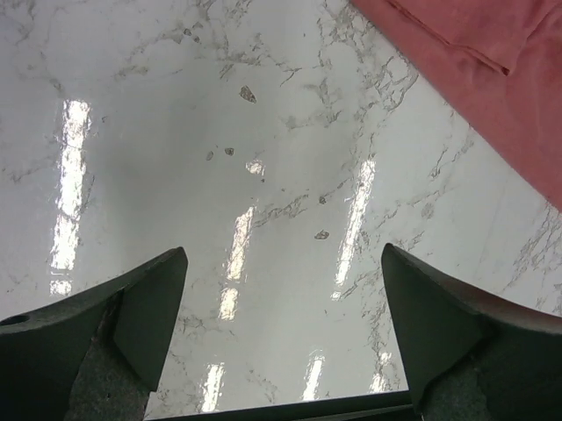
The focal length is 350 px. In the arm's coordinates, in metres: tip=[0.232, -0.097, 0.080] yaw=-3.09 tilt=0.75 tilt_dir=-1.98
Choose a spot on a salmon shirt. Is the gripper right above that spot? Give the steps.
Salmon shirt: pixel (493, 53)
Where the gripper would land: (240, 219)
Offset right in the image ≈ 0.189 m
Offset up in the image ≈ 0.108 m
Image right, in the arm's axes = (cos(yaw), sin(yaw)) = (cos(-3.09), sin(-3.09)) = (-0.999, -0.052)
Image up, in the arm's axes = (-sin(yaw), cos(yaw)) = (0.052, -0.999)
Move = offset right × image right + offset up × image up = 0.189 × (-0.999, -0.052) + 0.108 × (0.052, -0.999) = (-0.183, -0.118) m
Goal = tip + move = (0.232, -0.097) + (-0.183, -0.118) = (0.049, -0.215) m
Distance to move = √((-0.183)² + (-0.118)²) = 0.218 m
Lined up (within 0.02 m)? 0.218 ≥ 0.02, so no
